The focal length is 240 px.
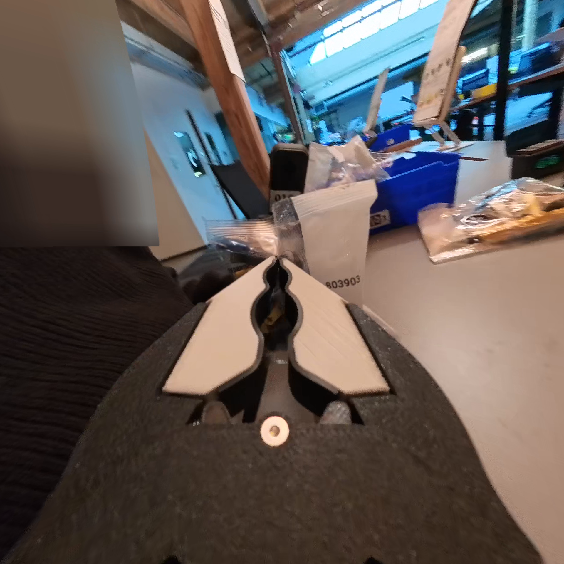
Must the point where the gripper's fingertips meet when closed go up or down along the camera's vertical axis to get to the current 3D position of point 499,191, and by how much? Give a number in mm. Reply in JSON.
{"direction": "up", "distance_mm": 126}

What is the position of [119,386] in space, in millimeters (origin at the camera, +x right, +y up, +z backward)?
(-45, -29, -66)

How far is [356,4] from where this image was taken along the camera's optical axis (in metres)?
4.481

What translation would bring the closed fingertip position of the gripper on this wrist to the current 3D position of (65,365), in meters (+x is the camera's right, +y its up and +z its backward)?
(-0.156, -0.075, -0.018)

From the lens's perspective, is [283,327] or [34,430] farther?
[283,327]

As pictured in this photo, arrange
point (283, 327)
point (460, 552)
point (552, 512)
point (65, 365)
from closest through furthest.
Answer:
1. point (460, 552)
2. point (552, 512)
3. point (65, 365)
4. point (283, 327)

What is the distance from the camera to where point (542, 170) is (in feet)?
1.464

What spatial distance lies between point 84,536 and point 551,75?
311.8cm

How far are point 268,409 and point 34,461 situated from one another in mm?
162

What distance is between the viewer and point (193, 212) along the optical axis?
4243 mm

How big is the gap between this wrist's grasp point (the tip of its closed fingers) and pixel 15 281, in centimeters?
20.8

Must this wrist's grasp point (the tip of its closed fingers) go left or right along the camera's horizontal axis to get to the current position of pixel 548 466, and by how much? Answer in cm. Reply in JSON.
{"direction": "right", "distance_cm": 15.3}

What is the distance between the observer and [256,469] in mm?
46

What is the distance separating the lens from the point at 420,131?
4525mm

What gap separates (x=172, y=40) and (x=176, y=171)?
2499 mm

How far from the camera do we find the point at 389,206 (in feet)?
1.508

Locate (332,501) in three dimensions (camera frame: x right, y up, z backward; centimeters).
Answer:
(0.9, -3.9, -4.2)

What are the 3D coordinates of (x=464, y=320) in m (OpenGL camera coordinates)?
(0.186, -0.039, -0.241)

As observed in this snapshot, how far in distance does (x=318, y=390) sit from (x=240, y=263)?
0.335ft

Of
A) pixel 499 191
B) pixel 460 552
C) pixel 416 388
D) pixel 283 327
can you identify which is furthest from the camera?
pixel 499 191

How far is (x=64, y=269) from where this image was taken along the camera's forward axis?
0.698 ft

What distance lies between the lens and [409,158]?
584mm

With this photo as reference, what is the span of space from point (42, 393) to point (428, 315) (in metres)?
0.337

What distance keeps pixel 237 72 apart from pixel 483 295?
206.0 cm

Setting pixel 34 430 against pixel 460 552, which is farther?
pixel 34 430

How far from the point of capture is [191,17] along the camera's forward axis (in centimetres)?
145.9
